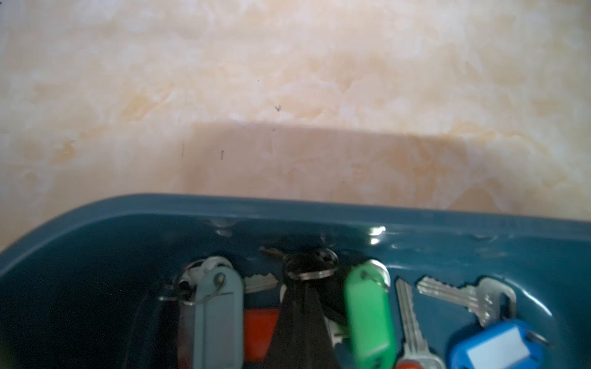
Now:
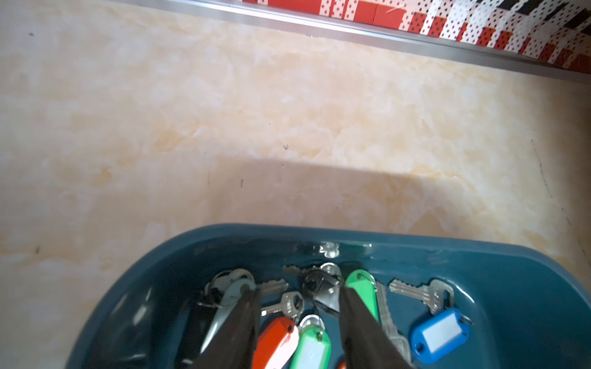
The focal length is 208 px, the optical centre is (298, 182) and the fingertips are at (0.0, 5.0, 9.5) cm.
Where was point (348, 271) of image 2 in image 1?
[354, 263]
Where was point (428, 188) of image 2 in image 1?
[475, 154]
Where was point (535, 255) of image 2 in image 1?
out of view
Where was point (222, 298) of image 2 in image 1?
[194, 295]
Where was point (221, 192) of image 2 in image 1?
[197, 165]
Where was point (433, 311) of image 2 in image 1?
[484, 323]
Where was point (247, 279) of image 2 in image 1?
[224, 270]
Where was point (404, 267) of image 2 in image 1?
[440, 261]
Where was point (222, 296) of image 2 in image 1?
[194, 292]
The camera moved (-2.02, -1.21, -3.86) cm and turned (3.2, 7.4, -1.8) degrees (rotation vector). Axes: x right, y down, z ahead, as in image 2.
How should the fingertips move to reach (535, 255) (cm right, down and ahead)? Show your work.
Match in image 1: out of view, so can't triangulate
Depth ≈ 11.3 cm
Right of the camera ≈ 13.0 cm
Down from the camera ≈ 3.8 cm
Offset = (right, down, depth) − fingertips = (13.0, 3.8, 11.3) − (0.0, 5.0, 9.5) = (13.0, -1.2, 1.8) cm
Between the fingers? no
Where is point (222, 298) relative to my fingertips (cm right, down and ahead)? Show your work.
Match in image 1: (194, 295)
Lens distortion: small
With the camera's turn undone = (194, 295) rotated by (-3.2, -7.4, 1.8) degrees = (149, 316)
Shift in x = 149 − 222 = -73 px
Pixels from centre = 149 − 298 = -149 px
Depth = (focal length × move right − pixels from centre × move ahead) ÷ shift = (208 × (-2.02) − (-149) × (-3.86)) ÷ (-73) = (-420.16 − 575.14) ÷ (-73) = -995.3 ÷ (-73) = 13.6 cm
Right of the camera ≈ -5.0 cm
Down from the camera ≈ 7.2 cm
Offset = (right, down, depth) − fingertips = (-5.0, 7.2, 13.6) − (0.0, 5.0, 9.5) = (-5.0, 2.2, 4.1) cm
Between the fingers? no
